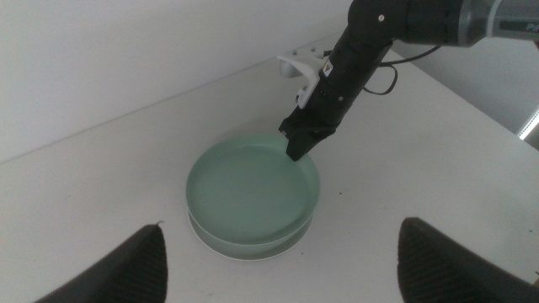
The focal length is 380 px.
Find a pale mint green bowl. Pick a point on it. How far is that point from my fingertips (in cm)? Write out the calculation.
Where the fingertips would meet: at (285, 244), depth ~ 11.9 cm
Pale mint green bowl: at (253, 190), depth ~ 58.4 cm
Ahead = object depth - fingertip depth = 58.4 - 11.9 = 46.5 cm
Right of the fingertips ~ -3.4 cm
Down from the fingertips ~ 2.9 cm
Total distance = sqrt(ahead**2 + right**2 + down**2) = sqrt(46.5**2 + (-3.4)**2 + 2.9**2) = 46.7 cm
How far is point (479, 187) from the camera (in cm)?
61.4
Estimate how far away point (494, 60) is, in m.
0.799
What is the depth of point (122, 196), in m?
0.573
